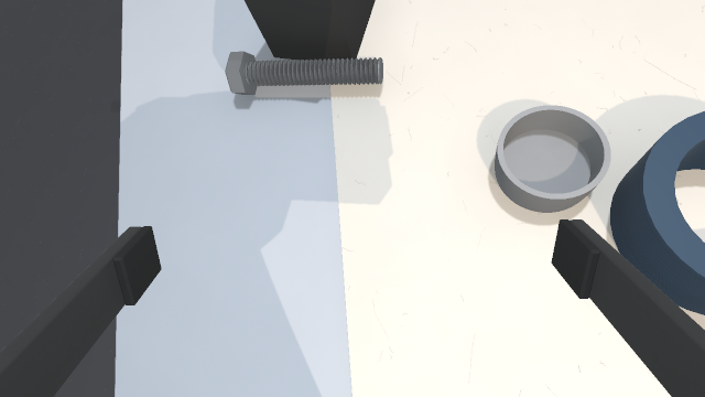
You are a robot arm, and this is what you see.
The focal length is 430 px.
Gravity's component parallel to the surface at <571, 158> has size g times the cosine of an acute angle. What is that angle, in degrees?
about 90°
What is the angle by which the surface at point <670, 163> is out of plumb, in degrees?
about 90°
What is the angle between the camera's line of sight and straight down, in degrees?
about 24°
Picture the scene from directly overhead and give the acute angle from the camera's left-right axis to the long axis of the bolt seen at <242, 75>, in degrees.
about 7°
